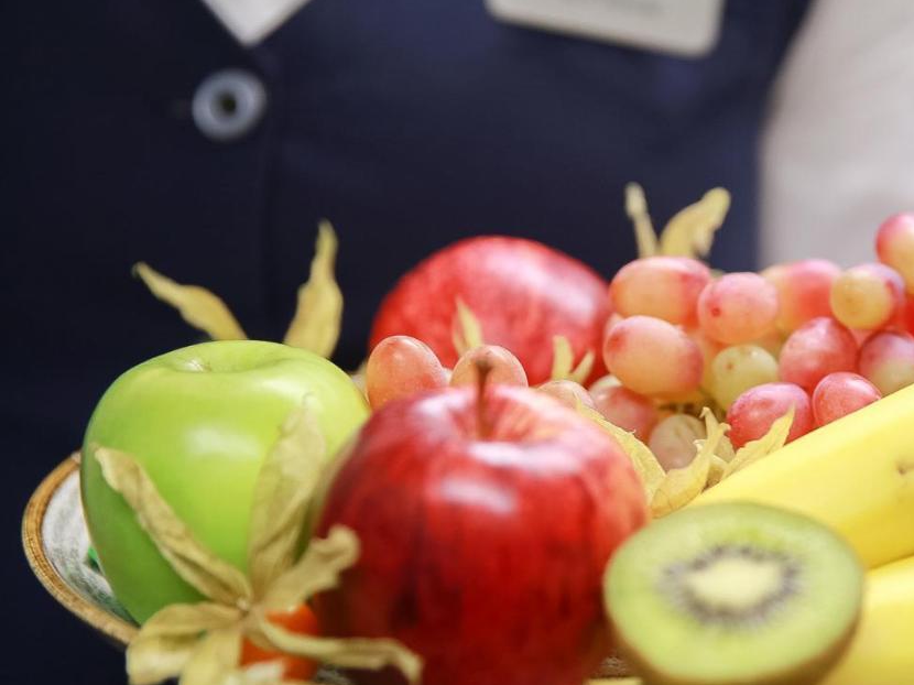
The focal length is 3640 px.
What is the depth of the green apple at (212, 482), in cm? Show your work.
Opposite edges: (329, 361), (125, 612)
Physical size ≈ 7.2 cm
Apparent size = √((329 - 125)² + (612 - 361)²) = 323 px
Distance = focal length × physical size / apparent size = 3640 × 7.2 / 323 = 81.1 cm
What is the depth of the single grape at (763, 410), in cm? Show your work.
Opposite edges: (726, 415), (812, 415)
Physical size ≈ 2.0 cm
Apparent size = 812 - 726 = 86 px
Distance = focal length × physical size / apparent size = 3640 × 2.0 / 86 = 84.7 cm
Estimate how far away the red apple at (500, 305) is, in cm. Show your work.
Opposite edges: (376, 313), (601, 362)
Physical size ≈ 5.8 cm
Apparent size = √((601 - 376)² + (362 - 313)²) = 230 px
Distance = focal length × physical size / apparent size = 3640 × 5.8 / 230 = 91.8 cm
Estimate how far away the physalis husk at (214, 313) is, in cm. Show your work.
Opposite edges: (134, 274), (334, 229)
Physical size ≈ 5.0 cm
Apparent size = √((334 - 134)² + (274 - 229)²) = 205 px
Distance = focal length × physical size / apparent size = 3640 × 5.0 / 205 = 88.8 cm
